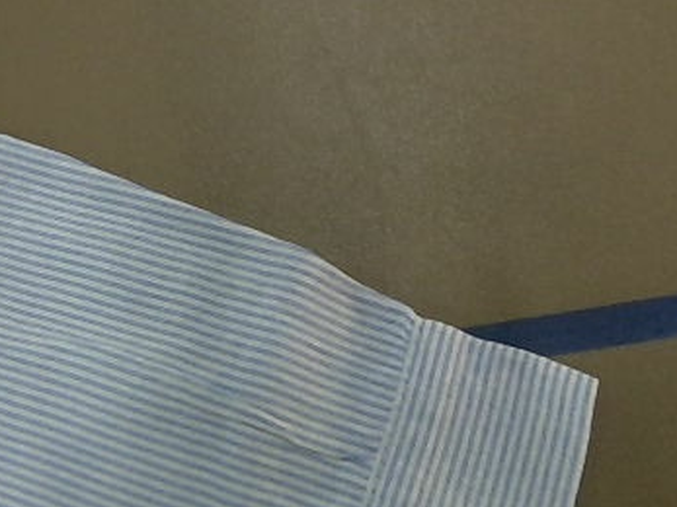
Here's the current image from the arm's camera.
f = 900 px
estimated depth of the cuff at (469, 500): 20 centimetres.
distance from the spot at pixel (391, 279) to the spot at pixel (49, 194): 9 centimetres.
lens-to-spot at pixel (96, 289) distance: 23 centimetres.
